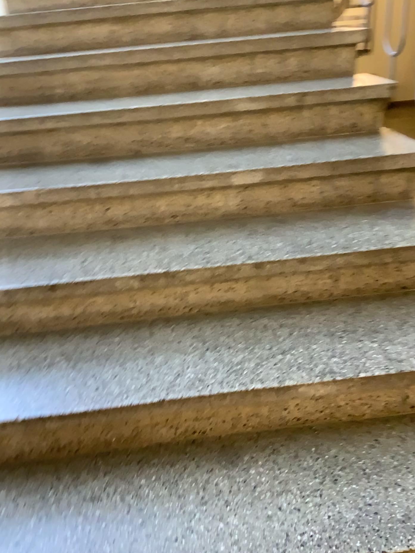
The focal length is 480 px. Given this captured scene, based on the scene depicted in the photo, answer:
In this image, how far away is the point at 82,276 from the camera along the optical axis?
1.28m

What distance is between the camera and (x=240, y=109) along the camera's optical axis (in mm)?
1691

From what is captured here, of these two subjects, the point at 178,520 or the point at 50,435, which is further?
the point at 50,435

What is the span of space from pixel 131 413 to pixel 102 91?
1.33 metres

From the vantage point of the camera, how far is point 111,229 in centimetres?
155

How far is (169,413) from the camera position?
1.14 meters

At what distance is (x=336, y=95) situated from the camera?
1675 millimetres

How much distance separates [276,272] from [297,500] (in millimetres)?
576

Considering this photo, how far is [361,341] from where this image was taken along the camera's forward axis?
3.92ft

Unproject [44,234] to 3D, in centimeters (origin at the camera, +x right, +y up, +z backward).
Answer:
(-53, 14, -154)

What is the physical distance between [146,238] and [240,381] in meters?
0.57

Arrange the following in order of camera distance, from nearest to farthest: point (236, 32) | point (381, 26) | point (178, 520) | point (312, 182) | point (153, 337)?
point (178, 520), point (153, 337), point (312, 182), point (381, 26), point (236, 32)

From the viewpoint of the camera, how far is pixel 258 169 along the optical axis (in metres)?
1.49

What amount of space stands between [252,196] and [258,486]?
0.87 meters

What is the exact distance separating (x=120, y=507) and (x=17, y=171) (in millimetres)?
1154

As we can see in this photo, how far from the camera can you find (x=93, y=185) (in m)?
1.46

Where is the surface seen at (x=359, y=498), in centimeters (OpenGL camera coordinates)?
(32, -46, -100)

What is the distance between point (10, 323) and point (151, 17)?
1.53 metres

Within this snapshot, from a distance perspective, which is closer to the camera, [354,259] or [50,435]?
[50,435]

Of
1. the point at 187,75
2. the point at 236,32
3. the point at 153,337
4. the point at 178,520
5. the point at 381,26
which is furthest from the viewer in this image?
the point at 236,32

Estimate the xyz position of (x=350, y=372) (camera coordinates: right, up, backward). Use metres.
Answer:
(0.33, -0.22, -1.11)

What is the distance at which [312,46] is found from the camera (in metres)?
1.86

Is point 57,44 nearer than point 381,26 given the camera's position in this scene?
No
